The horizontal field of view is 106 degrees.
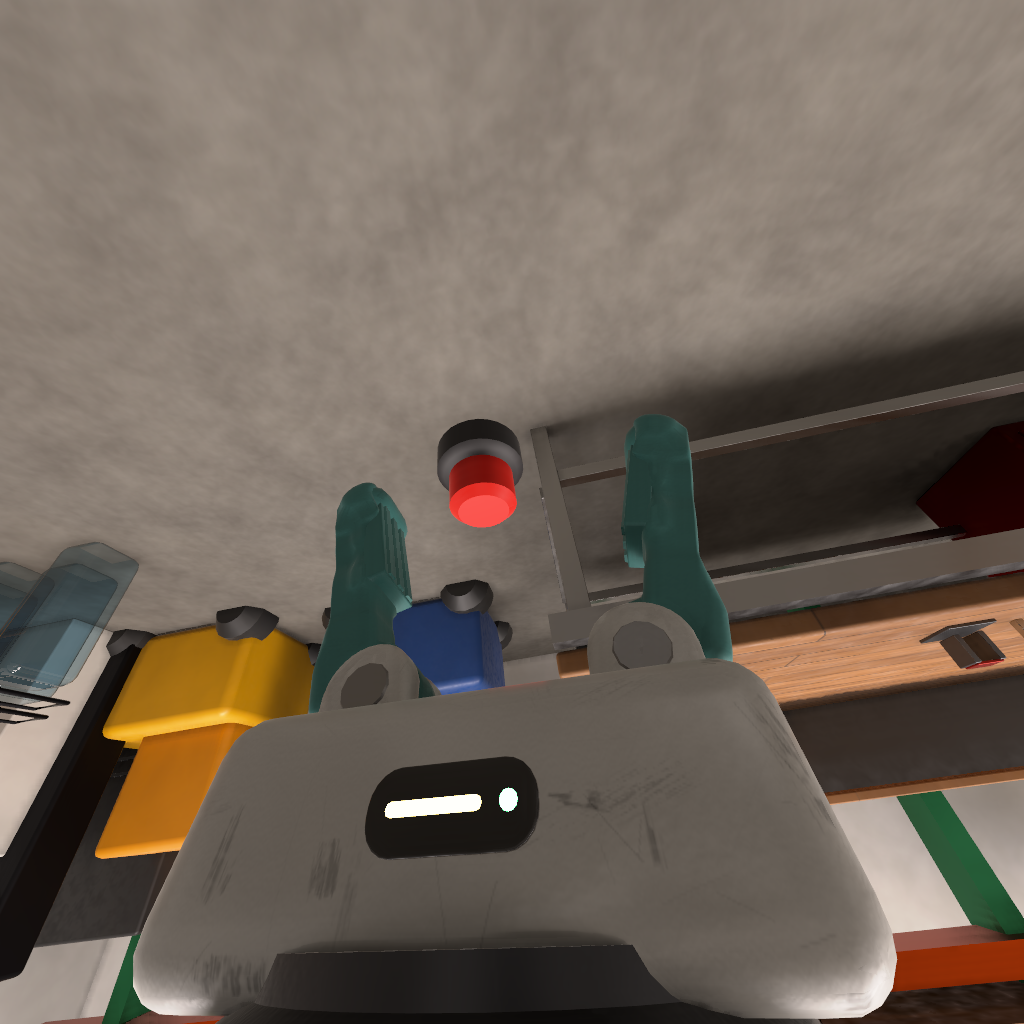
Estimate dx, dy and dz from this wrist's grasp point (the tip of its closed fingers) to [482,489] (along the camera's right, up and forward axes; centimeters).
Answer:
(-1.8, 0.4, 13.4)

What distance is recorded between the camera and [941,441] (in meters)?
1.730

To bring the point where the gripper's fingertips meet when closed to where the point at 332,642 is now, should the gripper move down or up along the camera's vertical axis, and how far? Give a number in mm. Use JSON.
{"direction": "down", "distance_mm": 39}

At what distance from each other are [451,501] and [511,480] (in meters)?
0.045

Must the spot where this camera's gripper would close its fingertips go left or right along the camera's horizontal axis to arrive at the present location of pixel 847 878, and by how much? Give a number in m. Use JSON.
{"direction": "right", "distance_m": 0.029}

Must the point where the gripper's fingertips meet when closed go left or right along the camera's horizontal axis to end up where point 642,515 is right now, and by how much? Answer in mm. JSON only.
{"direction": "right", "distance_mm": 31}

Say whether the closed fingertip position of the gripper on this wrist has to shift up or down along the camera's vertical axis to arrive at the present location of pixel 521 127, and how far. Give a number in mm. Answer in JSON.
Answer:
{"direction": "up", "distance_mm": 786}

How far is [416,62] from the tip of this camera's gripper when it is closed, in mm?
1031

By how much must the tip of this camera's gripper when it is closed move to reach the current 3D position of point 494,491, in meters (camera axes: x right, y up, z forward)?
(-0.010, 0.003, 0.136)

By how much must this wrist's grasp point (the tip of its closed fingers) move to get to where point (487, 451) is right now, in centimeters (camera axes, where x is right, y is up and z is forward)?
(-1.6, 3.2, 15.3)

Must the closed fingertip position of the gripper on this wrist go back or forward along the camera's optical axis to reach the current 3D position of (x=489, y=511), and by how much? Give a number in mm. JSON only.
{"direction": "forward", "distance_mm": 149}

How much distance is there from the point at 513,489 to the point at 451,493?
0.043m

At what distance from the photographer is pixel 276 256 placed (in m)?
0.925

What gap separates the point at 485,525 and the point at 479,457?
0.050 m

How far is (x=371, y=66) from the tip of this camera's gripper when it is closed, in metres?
1.039

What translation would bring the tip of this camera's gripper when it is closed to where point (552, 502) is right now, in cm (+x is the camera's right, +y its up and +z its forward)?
(12.8, 1.8, 107.2)

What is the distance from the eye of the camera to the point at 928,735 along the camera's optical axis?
149.4 centimetres

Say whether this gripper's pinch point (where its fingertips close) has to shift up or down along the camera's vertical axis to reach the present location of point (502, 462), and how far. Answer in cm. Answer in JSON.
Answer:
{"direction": "up", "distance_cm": 2.5}

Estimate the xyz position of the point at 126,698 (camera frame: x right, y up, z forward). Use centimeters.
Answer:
(-211.3, -102.2, 211.0)

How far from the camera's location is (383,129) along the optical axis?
779 mm
